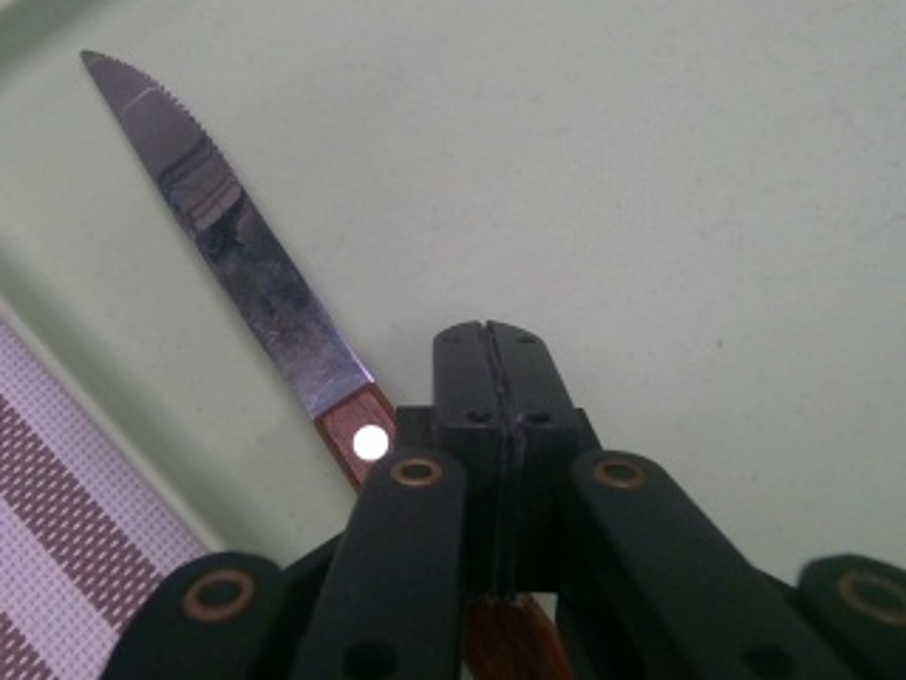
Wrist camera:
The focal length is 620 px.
Measure how far the blade located at column 222, row 219 and the plate located at column 692, row 182 are from each other. Use centimetres. Format: JSON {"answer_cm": 10.1}
will need to grip the blade located at column 222, row 219, how wide is it
Use centimetres. Format: JSON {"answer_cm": 1.4}
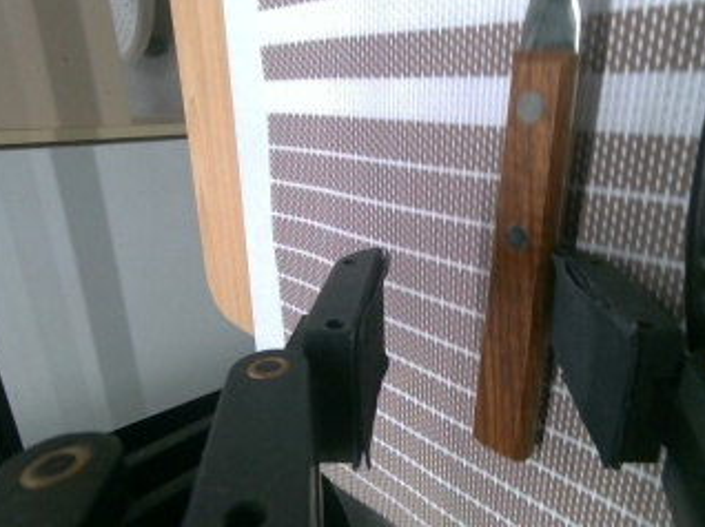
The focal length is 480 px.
will need to grip the wooden handle located at column 537, row 153, how wide is it
Use centimetres. Format: JSON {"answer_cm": 1.1}
